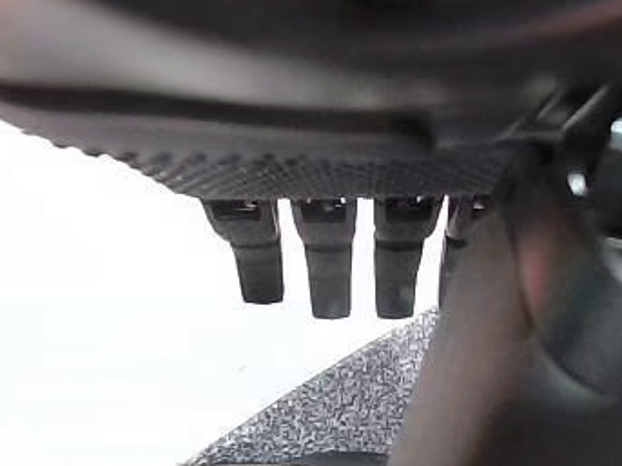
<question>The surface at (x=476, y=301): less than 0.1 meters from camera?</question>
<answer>yes</answer>
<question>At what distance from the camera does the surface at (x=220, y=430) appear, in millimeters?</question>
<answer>Somewhere near 468 millimeters.</answer>
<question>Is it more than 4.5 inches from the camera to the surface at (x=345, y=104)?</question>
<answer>no</answer>
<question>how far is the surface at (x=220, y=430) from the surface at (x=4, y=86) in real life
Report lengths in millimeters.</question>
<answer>About 447 millimeters.</answer>
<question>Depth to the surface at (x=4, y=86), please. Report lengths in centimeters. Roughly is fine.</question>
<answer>The camera is 7 centimeters from the surface at (x=4, y=86).</answer>
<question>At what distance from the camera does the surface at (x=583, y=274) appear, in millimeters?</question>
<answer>About 57 millimeters from the camera.</answer>
